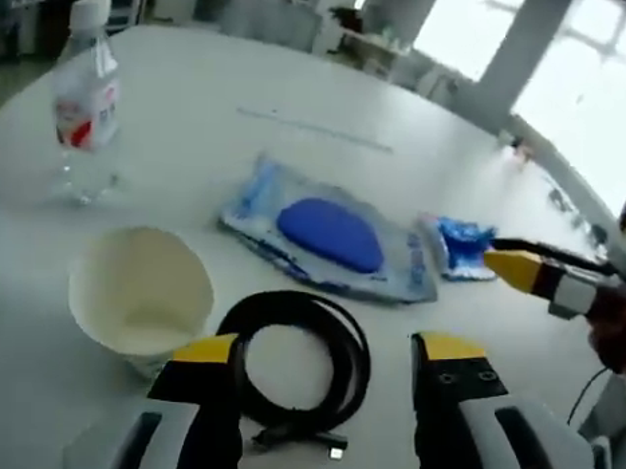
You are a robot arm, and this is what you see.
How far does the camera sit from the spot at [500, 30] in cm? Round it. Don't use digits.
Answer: Two hundred two centimetres.
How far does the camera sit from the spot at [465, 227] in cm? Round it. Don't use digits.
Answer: Thirty-seven centimetres.
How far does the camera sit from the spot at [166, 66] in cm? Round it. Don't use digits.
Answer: Forty-five centimetres.
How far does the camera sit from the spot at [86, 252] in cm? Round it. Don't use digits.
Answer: Eleven centimetres.
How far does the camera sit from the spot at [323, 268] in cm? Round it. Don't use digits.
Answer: Twenty-five centimetres.
